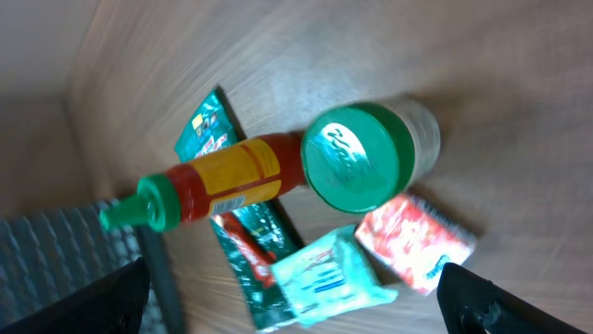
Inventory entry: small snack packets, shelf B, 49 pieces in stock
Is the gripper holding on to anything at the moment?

No, the gripper isn't holding anything.

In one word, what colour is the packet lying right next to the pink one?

Teal

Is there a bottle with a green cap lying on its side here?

Yes, there is.

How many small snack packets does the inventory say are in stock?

49 pieces

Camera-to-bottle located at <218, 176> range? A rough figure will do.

226 millimetres

